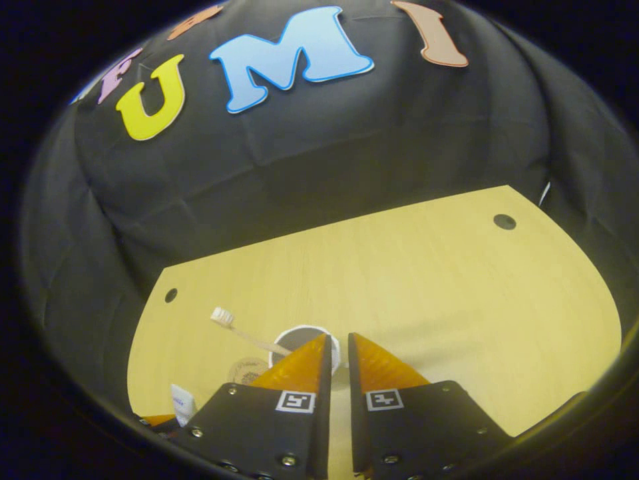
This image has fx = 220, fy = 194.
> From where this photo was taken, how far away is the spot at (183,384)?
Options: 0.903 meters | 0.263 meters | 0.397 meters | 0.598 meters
0.263 meters
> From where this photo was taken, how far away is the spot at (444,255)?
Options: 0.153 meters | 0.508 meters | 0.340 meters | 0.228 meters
0.340 meters
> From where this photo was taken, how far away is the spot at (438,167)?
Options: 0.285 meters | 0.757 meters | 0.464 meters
0.464 meters
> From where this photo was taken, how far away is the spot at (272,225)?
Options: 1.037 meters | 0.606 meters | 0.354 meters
0.606 meters
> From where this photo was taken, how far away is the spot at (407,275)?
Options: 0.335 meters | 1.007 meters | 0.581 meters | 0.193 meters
0.335 meters
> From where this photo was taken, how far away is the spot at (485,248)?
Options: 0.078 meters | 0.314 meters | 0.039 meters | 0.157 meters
0.314 meters
